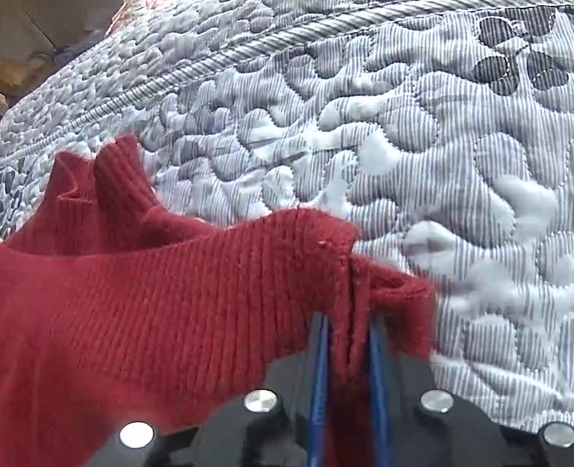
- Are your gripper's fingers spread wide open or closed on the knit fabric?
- Closed on the fabric.
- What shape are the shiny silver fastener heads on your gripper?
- The silver fastener heads are round.
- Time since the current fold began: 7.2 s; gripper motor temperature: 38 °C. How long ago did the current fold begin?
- The current fold began 7.2 s ago.
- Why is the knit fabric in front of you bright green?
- It's red, not green.
- I need to know which is nearer the camera, the spot at pixel [462, 458] or the ribbed hem at [339, 257]. Reply in plain English.
- The spot at pixel [462, 458] is closer to the camera.
